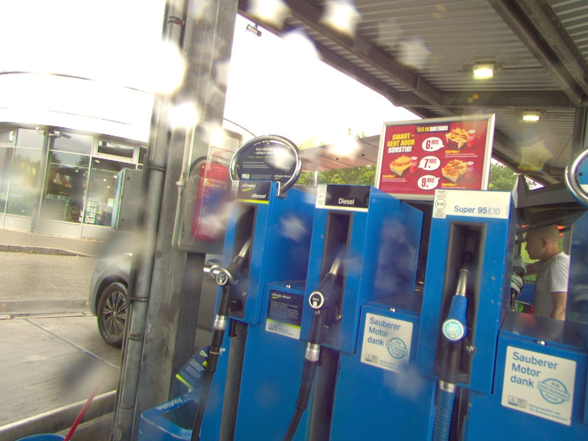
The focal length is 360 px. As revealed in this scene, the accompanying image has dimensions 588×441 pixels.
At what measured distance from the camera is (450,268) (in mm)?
2092

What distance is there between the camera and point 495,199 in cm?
105

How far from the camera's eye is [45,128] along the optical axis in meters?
13.8

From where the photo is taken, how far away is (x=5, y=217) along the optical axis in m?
14.0

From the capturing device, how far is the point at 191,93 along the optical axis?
82.0 inches

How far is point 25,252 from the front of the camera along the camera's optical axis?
965 centimetres

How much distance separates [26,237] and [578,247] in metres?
13.9

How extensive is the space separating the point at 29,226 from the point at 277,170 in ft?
50.8

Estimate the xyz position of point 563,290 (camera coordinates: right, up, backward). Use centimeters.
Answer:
(98, -25, -124)

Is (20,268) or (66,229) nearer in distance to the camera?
(20,268)

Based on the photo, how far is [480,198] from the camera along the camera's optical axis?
1167 mm

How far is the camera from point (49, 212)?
46.3ft

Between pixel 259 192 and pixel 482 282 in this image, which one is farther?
pixel 482 282

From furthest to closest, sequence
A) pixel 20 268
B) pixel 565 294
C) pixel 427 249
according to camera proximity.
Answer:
pixel 20 268, pixel 427 249, pixel 565 294

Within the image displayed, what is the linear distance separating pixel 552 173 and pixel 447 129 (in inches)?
603

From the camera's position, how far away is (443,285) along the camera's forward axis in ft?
7.31

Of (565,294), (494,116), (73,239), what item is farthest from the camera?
(73,239)

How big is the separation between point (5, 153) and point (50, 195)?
2930 mm

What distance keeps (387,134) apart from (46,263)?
952 centimetres

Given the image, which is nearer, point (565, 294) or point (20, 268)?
point (565, 294)

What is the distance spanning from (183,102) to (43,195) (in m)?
14.2

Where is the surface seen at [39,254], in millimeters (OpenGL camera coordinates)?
(-6417, -840, -9625)

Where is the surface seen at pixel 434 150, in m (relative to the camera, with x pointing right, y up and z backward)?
(0.50, 0.24, -1.27)
